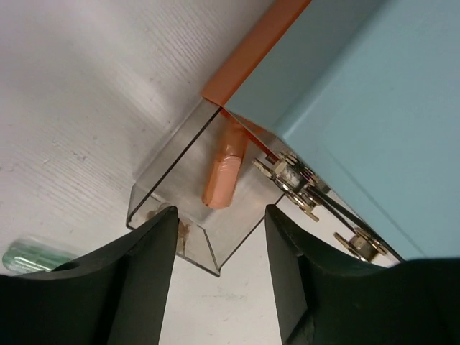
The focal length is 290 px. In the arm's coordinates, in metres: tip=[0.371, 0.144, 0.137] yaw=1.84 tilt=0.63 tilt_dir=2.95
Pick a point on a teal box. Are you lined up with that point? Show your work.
Teal box: at (359, 93)
Going straight down, the gripper lands at: (187, 160)
Gap right in the picture ≈ 0.043 m
Gap up in the picture ≈ 0.060 m
Picture right, in the arm's axes = (cos(yaw), sin(yaw)) = (cos(1.84), sin(1.84)) = (-0.266, 0.964)
Picture up, in the arm's axes = (-sin(yaw), cos(yaw)) = (-0.964, -0.266)
Move = gap right · picture right + gap up · picture up = 0.043 · (-0.266, 0.964) + 0.060 · (-0.964, -0.266) = (-0.069, 0.025) m
Goal = tip + move = (0.371, 0.144) + (-0.069, 0.025) = (0.302, 0.169) m
Length of the move = √((-0.069)² + 0.025²) = 0.073 m
Lined up (within 0.02 m)? 0.073 ≥ 0.02, so no
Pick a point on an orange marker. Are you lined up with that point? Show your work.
Orange marker: at (224, 172)
Going straight down, the gripper lands at: (187, 160)
Gap right in the picture ≈ 0.028 m
Gap up in the picture ≈ -0.009 m
Picture right, in the arm's axes = (cos(yaw), sin(yaw)) = (cos(1.84), sin(1.84)) = (-0.266, 0.964)
Picture up, in the arm's axes = (-sin(yaw), cos(yaw)) = (-0.964, -0.266)
Move = gap right · picture right + gap up · picture up = 0.028 · (-0.266, 0.964) + (-0.009) · (-0.964, -0.266) = (0.001, 0.029) m
Goal = tip + move = (0.371, 0.144) + (0.001, 0.029) = (0.372, 0.173) m
Length of the move = √(0.001² + 0.029²) = 0.029 m
Lined up (within 0.02 m)? 0.029 ≥ 0.02, so no
